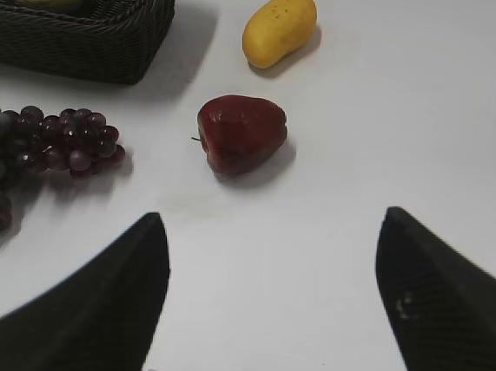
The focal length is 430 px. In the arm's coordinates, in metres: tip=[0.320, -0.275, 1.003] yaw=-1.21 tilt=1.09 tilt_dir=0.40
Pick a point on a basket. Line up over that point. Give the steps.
Basket: at (96, 47)
Where the gripper would land: below the picture
Offset right in the picture: about -0.179 m
Offset up in the picture: about 0.291 m
Picture right, in the arm's axes = (cos(yaw), sin(yaw)) = (cos(-1.21), sin(-1.21)) = (0.353, -0.936)
Picture up, in the arm's axes = (-sin(yaw), cos(yaw)) = (0.936, 0.353)
Move = offset right * picture right + offset up * picture up = -0.179 * (0.353, -0.936) + 0.291 * (0.936, 0.353) = (0.209, 0.270) m
New position = tip + move = (0.320, -0.275) + (0.209, 0.270) = (0.529, -0.005) m
Distance to move = sqrt(0.209^2 + 0.270^2) = 0.341 m
Already lined up (within 0.02 m)? 0.341 >= 0.02, so no
